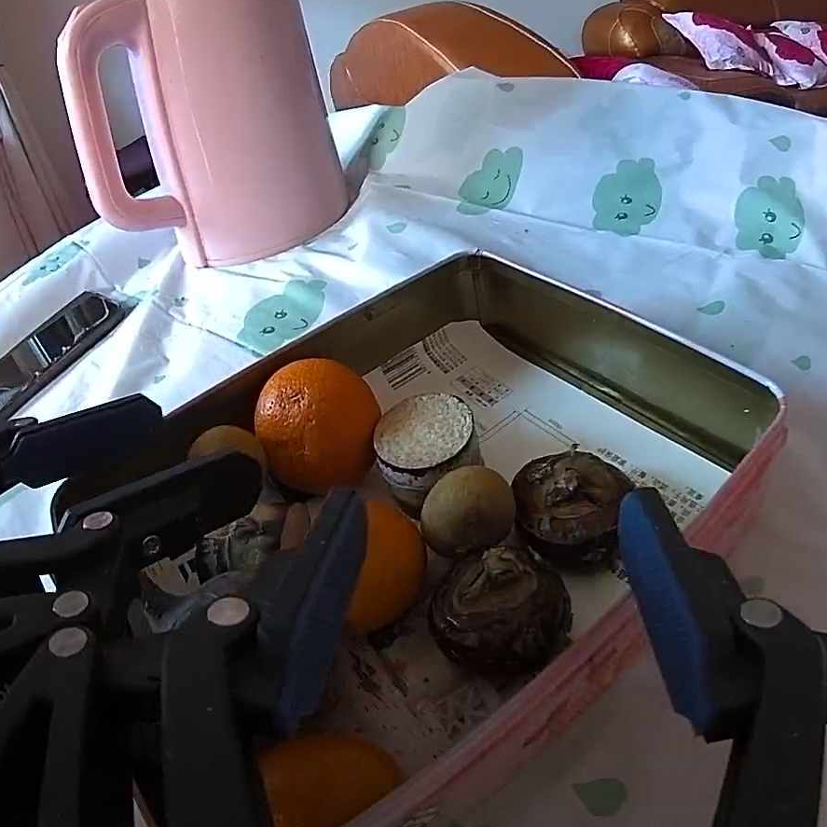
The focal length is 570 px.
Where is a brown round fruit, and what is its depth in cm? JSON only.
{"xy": [467, 509], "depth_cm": 15.7}
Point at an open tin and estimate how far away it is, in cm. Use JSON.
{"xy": [624, 352], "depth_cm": 20.6}
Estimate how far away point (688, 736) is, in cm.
12.0
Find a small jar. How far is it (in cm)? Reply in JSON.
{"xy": [427, 443], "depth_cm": 17.7}
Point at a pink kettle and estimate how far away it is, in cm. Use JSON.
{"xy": [241, 103], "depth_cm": 31.7}
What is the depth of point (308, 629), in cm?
7.5
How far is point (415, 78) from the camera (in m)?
1.283
